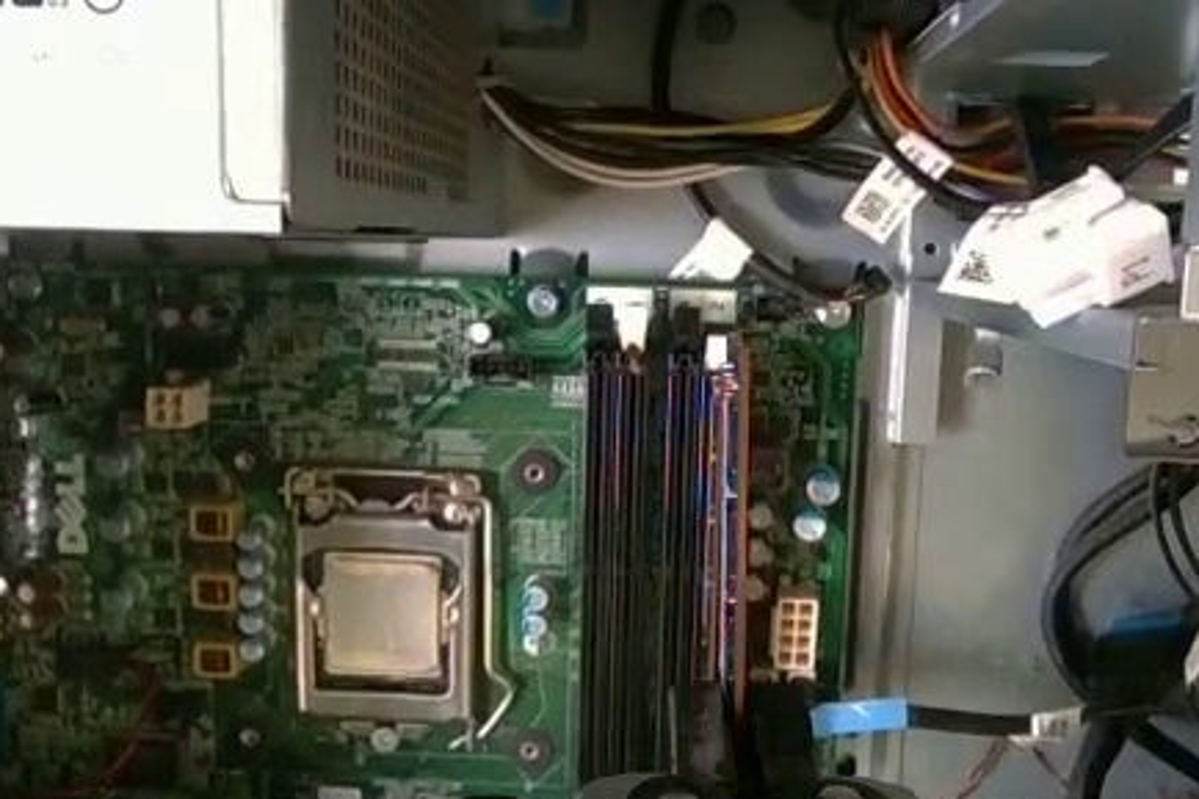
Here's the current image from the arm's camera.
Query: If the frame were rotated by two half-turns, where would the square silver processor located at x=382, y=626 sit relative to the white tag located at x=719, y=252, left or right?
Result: Left
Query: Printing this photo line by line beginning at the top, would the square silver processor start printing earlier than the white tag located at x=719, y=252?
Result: No
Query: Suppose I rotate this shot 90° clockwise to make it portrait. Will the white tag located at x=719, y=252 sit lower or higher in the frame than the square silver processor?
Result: Lower
